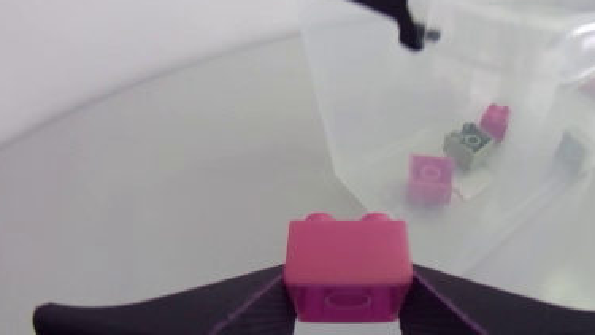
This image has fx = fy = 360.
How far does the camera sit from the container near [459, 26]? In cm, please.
8.9
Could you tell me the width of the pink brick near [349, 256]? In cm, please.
3.3
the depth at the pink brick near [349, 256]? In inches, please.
3.6
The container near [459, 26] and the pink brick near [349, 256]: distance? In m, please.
0.069
